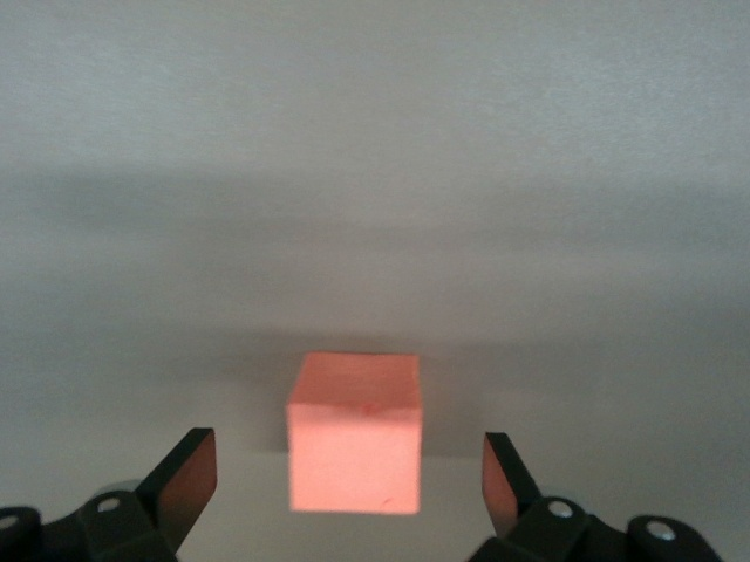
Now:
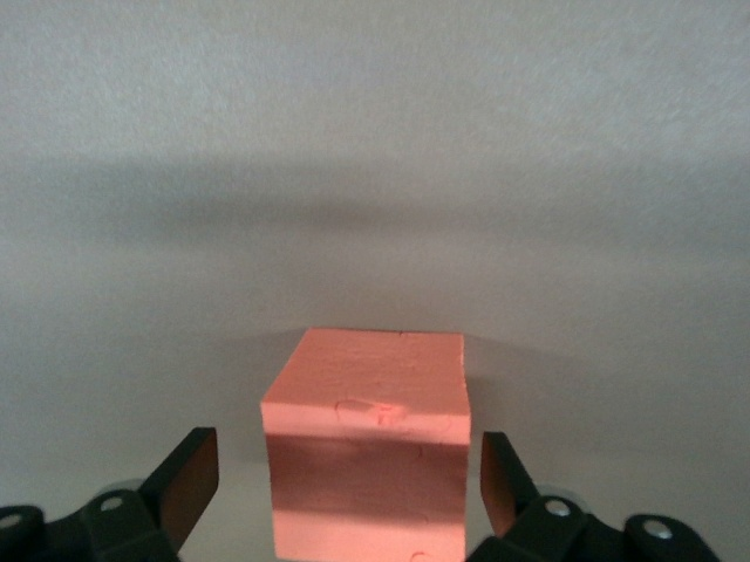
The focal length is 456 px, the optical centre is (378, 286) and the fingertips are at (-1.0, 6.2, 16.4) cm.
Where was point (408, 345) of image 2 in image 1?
[380, 364]
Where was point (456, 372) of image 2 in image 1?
[412, 382]
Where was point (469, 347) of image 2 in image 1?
[421, 363]
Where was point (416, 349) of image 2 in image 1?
[385, 366]
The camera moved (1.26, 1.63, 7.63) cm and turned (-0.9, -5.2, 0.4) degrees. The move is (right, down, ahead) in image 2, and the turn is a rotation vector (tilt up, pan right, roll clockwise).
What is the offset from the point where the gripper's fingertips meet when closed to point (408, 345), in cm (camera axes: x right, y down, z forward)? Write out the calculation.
Same point in image 1: (380, 364)
Lens distortion: small
Without the rotation = (380, 364) rotated by (0.9, 5.2, -0.4) degrees = (422, 357)
Parallax in x = 422 - 408 = 14 px
Pixels from centre = 422 - 378 = 44 px
Depth = (focal length * move right - pixels from centre * move ahead) / parallax = (456 * 1.26 - 44 * 7.63) / 14 = (574.56 - 335.72) / 14 = 238.84 / 14 = 17.1 cm
Right of the camera = (x - centre x) * depth / focal length = (408 - 378) * 17.1 / 456 = 1.1 cm
Down from the camera = (y - centre y) * depth / focal length = (345 - 286) * 17.1 / 456 = 2.2 cm
Offset = (right, down, depth) - fingertips = (1.1, 2.2, 17.1) - (-1.0, 6.2, 16.4) = (2.1, -4.0, 0.7) cm
If I closed now, would that point be between the fingertips? no
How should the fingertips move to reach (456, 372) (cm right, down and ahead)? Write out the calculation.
Same point in image 1: (412, 382)
Lens distortion: small
Without the rotation = (412, 382) rotated by (0.9, 5.2, -0.4) degrees = (454, 375)
Parallax in y = 375 - 372 = 3 px, too small to triangulate
Estimated depth ≈ 14.7 cm
Right of the camera = (x - centre x) * depth / focal length = (456 - 378) * 14.7 / 456 = 2.5 cm
Down from the camera = (y - centre y) * depth / focal length = (372 - 286) * 14.7 / 456 = 2.8 cm
Offset = (right, down, depth) - fingertips = (2.5, 2.8, 14.7) - (-1.0, 6.2, 16.4) = (3.5, -3.4, -1.7) cm
If I closed now, would that point be between the fingertips? no
